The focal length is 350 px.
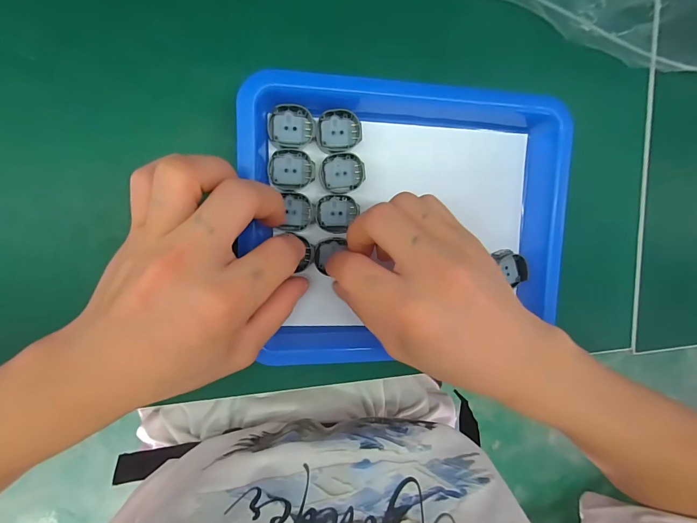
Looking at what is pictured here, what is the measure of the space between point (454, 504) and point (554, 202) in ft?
0.706

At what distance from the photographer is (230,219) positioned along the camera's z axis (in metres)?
0.161

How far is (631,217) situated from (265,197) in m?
0.301

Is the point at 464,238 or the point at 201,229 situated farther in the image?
the point at 464,238

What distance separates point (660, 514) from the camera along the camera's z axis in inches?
9.12

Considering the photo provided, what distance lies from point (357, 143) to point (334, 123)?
0.019 m

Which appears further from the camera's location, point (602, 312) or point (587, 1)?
point (602, 312)

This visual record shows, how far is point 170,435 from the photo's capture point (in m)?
0.315

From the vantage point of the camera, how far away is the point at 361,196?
0.237 metres

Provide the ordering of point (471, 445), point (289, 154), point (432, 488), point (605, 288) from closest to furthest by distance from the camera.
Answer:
point (289, 154)
point (432, 488)
point (471, 445)
point (605, 288)

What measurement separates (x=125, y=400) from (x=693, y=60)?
1.460 feet

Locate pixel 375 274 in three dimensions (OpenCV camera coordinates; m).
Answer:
(0.014, 0.006, 0.180)

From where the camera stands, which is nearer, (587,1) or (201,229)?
(201,229)

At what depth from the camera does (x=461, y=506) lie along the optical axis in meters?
0.234

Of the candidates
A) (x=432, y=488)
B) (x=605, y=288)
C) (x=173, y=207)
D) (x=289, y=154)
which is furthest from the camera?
(x=605, y=288)

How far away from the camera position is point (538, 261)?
0.255 meters

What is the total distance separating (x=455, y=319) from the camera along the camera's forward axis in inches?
6.57

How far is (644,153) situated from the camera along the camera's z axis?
28.2 cm

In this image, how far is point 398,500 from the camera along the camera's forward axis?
0.234 meters

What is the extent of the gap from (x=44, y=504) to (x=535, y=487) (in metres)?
1.450

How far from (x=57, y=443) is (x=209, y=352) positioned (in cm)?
8.1

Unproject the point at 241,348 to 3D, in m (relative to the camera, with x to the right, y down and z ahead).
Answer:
(-0.054, 0.044, 0.180)

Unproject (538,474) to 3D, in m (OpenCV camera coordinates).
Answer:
(0.598, 0.673, 1.119)
